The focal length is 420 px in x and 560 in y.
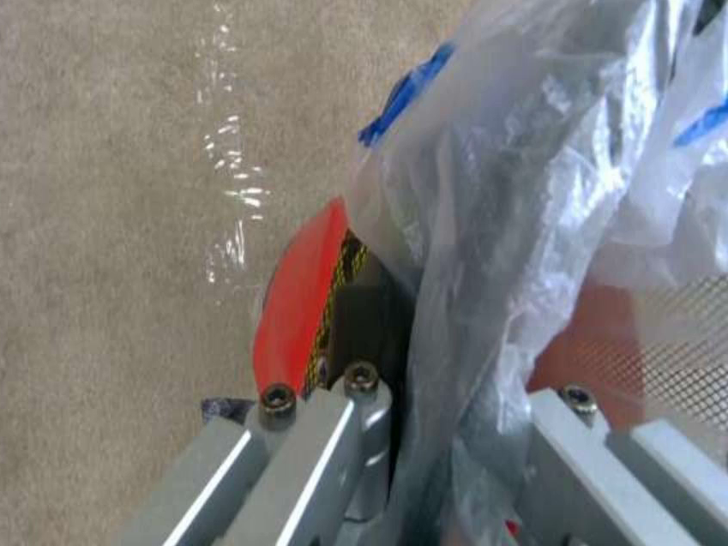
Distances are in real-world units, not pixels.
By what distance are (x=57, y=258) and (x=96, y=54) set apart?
14.5 centimetres

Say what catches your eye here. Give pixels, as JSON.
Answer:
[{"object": "clear plastic liner", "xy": [530, 183]}]

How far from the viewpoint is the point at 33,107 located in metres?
0.358

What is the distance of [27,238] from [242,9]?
0.860 feet

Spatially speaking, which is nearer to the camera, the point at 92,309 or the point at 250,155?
the point at 92,309

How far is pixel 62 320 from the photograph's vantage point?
35.6cm

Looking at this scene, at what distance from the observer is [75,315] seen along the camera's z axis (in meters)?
0.360

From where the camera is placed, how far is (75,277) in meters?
0.362

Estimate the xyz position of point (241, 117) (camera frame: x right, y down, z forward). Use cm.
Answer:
(-12.7, -12.1, 43.1)

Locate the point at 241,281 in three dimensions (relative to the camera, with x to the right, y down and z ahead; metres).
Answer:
(-0.123, 0.007, 0.419)

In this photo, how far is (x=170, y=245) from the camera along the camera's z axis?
1.293 feet

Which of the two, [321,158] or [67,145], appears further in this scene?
[321,158]

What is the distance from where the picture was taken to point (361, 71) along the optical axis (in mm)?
497

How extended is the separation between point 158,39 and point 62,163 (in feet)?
0.409

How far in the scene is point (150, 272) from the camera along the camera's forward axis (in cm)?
38.6

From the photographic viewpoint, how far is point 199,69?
41.7 centimetres

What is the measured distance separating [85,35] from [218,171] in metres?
0.146

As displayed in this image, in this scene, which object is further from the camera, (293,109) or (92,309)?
(293,109)
